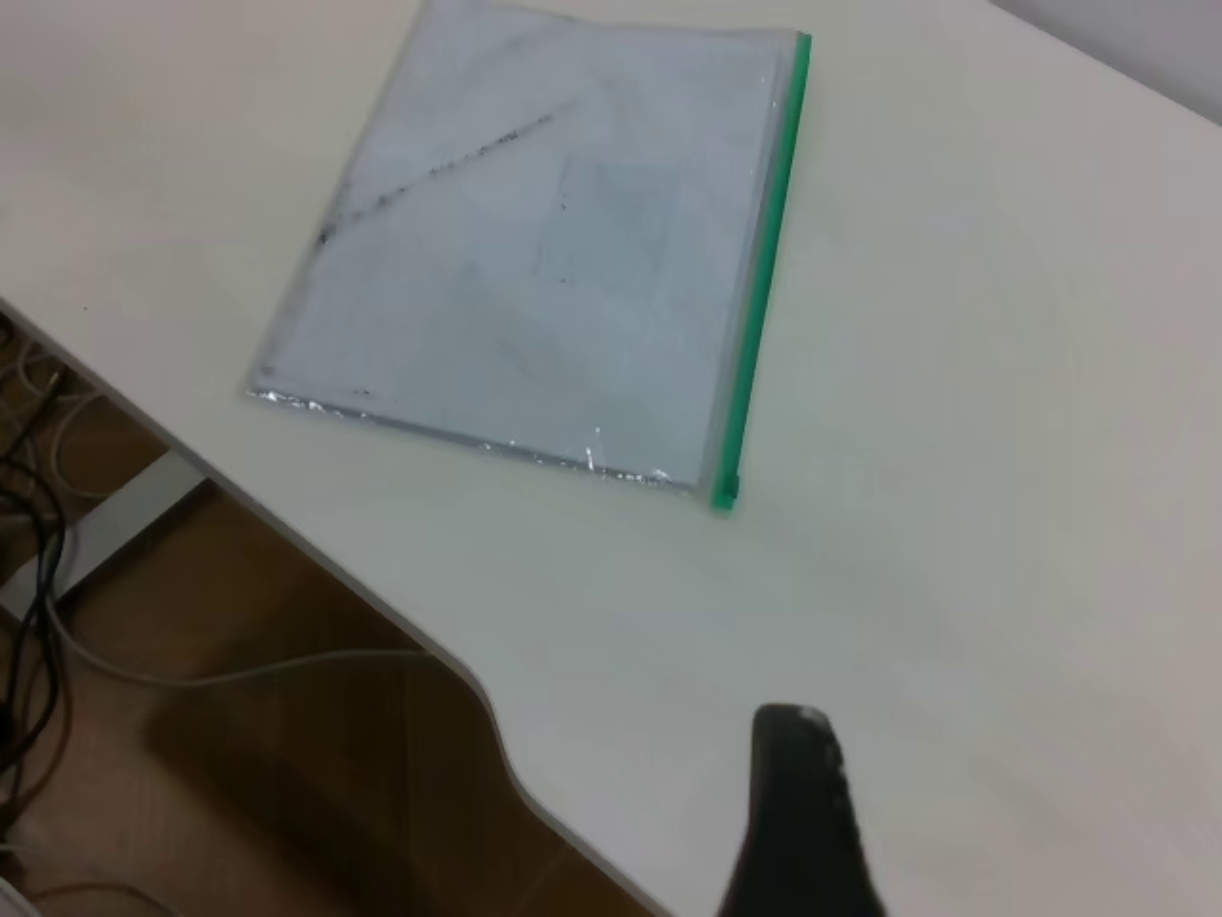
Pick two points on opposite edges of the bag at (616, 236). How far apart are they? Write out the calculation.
Actual span ≈ 23.5 cm
Endpoints: (346, 171), (772, 274)
Span in pixels = √((772 − 346)² + (274 − 171)²) = 438 px
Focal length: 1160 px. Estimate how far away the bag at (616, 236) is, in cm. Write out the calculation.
Distance = focal length × actual span / span in pixels = 1160 × 23.5 / 438 = 62.2 cm
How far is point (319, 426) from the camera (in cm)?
54.3
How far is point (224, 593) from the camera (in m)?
1.336
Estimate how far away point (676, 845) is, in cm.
45.7
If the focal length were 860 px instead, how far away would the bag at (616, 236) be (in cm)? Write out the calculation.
Distance = focal length × actual span / span in pixels = 860 × 23.5 / 438 = 46.1 cm
